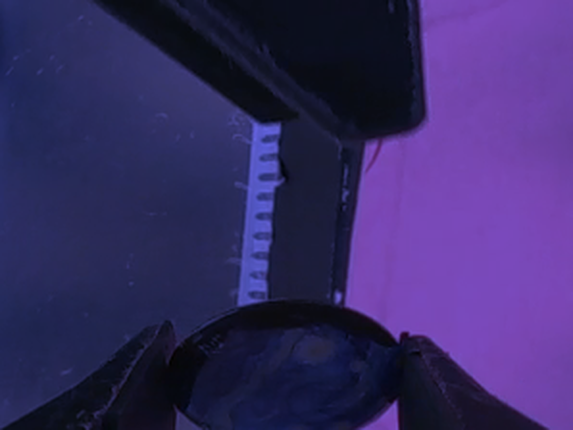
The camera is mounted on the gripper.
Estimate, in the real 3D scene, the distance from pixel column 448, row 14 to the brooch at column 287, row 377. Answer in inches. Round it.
Looks like 11 inches.
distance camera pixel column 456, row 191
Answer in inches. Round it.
Maybe 13 inches.
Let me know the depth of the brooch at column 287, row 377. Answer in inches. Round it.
About 5 inches from the camera.
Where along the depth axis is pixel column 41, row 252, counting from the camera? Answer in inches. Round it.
Its depth is about 22 inches.
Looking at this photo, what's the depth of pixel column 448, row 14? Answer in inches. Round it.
Somewhere near 14 inches.
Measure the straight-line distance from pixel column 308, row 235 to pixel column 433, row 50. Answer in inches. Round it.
About 4 inches apart.
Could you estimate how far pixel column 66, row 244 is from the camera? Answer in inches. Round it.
Close to 21 inches.
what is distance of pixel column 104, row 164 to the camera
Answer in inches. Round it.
21 inches, roughly.
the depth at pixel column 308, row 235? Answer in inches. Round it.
Maybe 16 inches.
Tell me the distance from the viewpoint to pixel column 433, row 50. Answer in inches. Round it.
Roughly 14 inches.
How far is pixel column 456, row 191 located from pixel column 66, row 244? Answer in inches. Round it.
About 12 inches apart.
